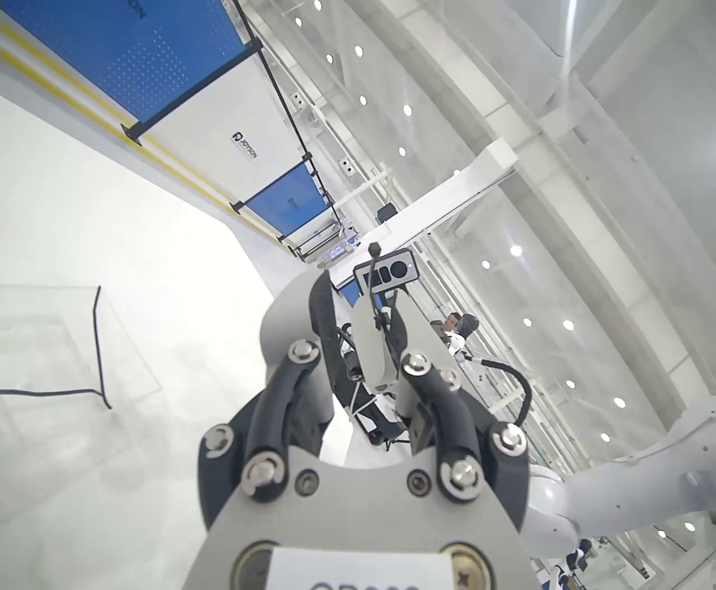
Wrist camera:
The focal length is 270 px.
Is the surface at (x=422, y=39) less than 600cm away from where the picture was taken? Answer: Yes
